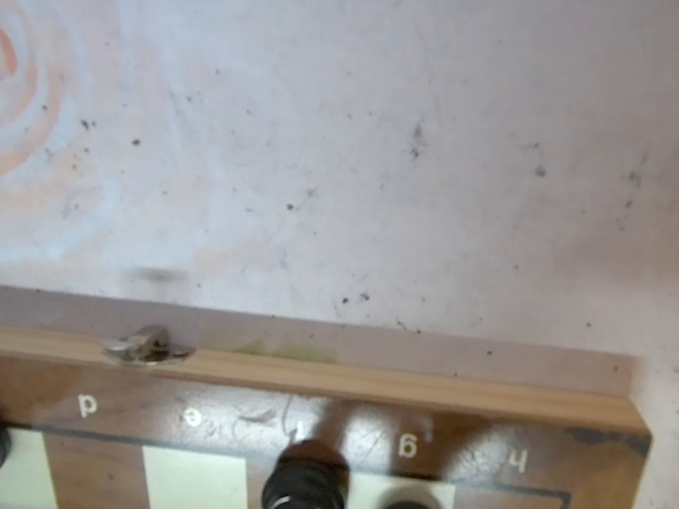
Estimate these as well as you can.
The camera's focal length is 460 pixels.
In this image, the depth of the point at (546, 72) is roughly 9.2 centimetres.
In this image, the depth of the point at (597, 5) is roughly 8.7 centimetres.
In this image, the depth of the point at (435, 4) is roughly 9.4 centimetres.
In this image, the depth of the point at (488, 26) is roughly 9.2 centimetres.
In this image, the depth of the point at (389, 179) is roughly 10.4 centimetres.
